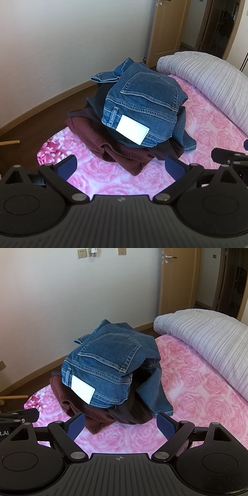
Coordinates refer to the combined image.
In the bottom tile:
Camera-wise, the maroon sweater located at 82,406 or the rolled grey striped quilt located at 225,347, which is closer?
maroon sweater

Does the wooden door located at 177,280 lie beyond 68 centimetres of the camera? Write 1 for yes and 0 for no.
1

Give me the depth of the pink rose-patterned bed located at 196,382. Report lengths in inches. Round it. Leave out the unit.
19

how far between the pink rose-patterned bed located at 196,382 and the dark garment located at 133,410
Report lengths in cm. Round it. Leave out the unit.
28

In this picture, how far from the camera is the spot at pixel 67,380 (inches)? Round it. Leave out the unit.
14

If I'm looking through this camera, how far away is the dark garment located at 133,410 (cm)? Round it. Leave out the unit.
38

